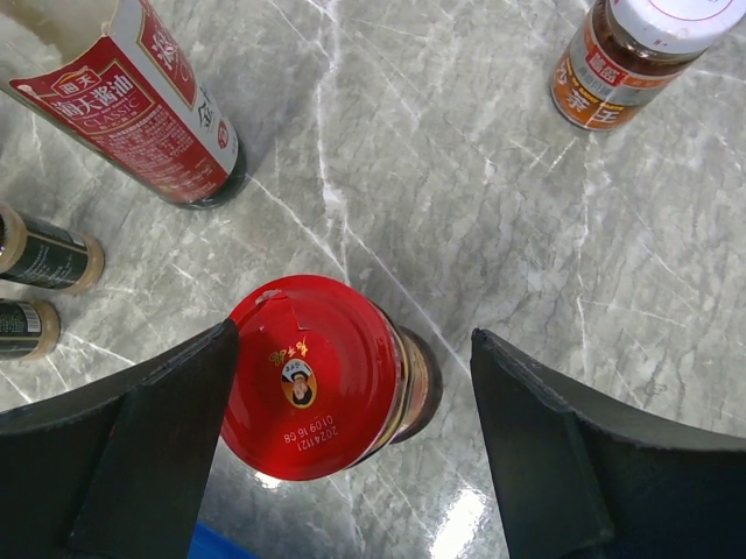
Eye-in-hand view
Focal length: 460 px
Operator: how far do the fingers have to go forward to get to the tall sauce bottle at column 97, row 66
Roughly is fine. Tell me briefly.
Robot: Around 72mm to go.
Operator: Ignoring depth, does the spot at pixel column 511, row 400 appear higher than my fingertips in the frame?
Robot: No.
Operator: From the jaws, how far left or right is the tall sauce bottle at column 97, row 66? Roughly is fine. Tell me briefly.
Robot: 89mm to the left.
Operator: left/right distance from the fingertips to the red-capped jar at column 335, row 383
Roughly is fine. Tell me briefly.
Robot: Approximately 5mm to the left.
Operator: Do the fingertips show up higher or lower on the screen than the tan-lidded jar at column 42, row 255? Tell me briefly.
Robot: The fingertips are lower in the picture.
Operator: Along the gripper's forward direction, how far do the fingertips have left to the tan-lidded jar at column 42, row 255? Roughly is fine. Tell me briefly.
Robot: Something like 82mm.
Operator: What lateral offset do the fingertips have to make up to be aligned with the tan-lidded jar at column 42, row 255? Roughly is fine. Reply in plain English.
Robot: For the tan-lidded jar at column 42, row 255: 172mm to the left.
